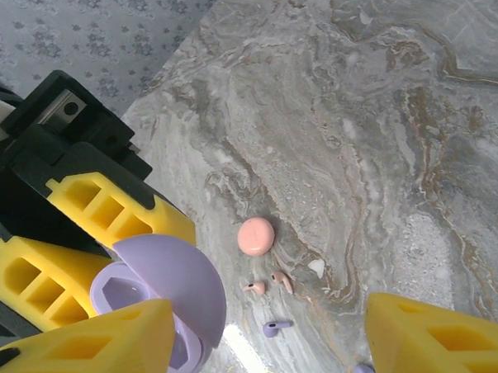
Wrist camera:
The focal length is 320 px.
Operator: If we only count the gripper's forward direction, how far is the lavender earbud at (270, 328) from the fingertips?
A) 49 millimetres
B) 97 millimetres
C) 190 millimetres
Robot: C
